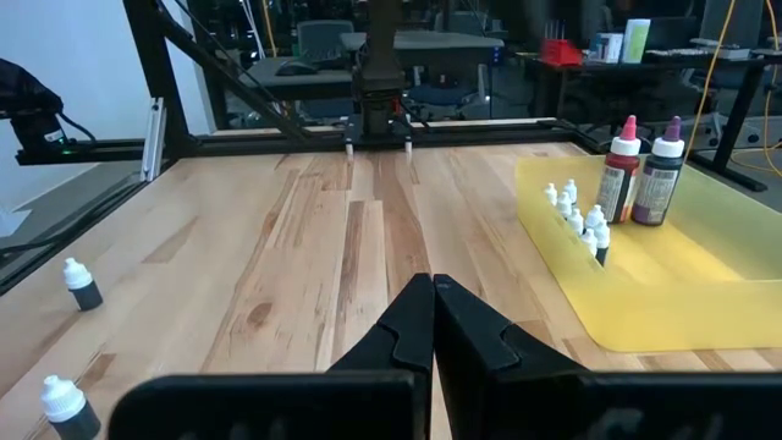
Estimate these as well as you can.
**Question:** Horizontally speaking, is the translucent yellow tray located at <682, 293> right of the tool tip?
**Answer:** Yes

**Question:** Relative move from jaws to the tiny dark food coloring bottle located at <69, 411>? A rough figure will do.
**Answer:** 200 mm left; 127 mm down; 79 mm forward

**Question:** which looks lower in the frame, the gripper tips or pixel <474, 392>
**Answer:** Pixel <474, 392>

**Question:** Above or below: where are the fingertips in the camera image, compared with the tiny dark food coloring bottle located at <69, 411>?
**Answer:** Above

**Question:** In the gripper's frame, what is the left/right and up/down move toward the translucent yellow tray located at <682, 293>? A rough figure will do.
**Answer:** 180 mm right; 82 mm down

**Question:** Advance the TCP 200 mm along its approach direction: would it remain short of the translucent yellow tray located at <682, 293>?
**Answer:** No

